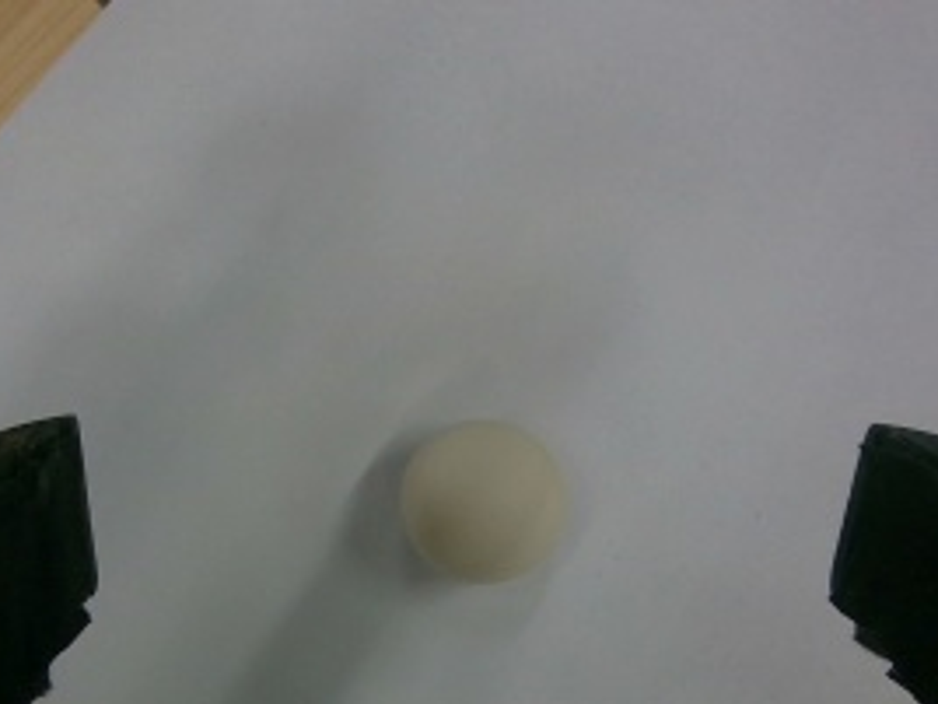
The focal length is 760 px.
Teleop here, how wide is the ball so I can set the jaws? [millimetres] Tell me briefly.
About 39 millimeters across.

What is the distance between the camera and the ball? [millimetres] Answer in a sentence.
I'd say 171 millimeters.

